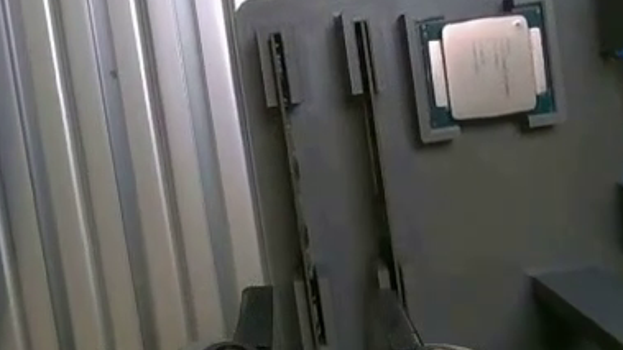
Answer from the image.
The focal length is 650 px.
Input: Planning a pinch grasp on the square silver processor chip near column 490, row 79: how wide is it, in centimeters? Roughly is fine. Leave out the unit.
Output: 4
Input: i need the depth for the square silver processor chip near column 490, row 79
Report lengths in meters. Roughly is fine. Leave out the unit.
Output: 0.28
